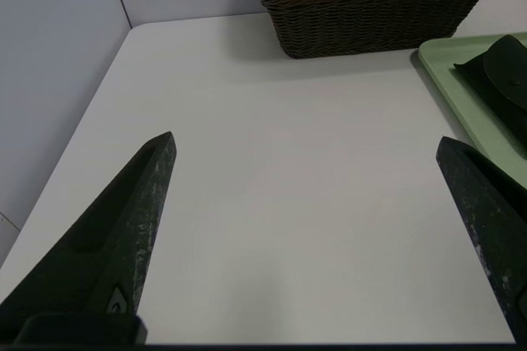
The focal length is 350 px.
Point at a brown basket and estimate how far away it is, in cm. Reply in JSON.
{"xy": [352, 5], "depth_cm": 40.5}
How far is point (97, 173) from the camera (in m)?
0.36
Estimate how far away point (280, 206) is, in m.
0.31
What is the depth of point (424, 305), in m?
0.24
